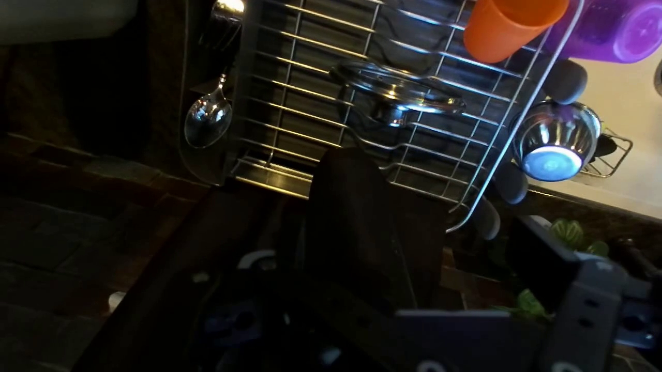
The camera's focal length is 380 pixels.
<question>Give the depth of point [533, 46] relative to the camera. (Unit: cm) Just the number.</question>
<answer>42.7</answer>
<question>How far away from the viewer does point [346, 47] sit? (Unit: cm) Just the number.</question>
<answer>47.0</answer>
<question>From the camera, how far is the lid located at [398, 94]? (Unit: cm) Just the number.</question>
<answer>36.0</answer>
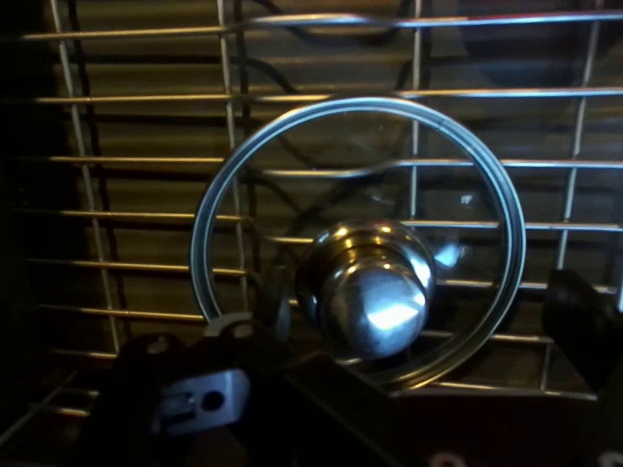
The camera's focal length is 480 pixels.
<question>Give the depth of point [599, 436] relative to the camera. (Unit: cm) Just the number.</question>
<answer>7.3</answer>
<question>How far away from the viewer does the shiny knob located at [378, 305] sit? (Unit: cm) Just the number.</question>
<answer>17.5</answer>
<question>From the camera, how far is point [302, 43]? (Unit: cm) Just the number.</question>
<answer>23.6</answer>
